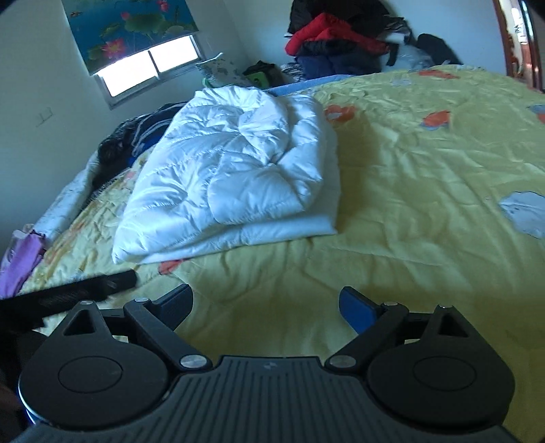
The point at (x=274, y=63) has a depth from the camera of 2.297 m.
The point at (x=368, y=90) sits 0.513 m from the camera.
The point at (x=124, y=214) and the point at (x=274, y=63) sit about 2.689 m from each other.
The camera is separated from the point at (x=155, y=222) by 0.218 m.
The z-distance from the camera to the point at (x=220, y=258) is 0.234 m.
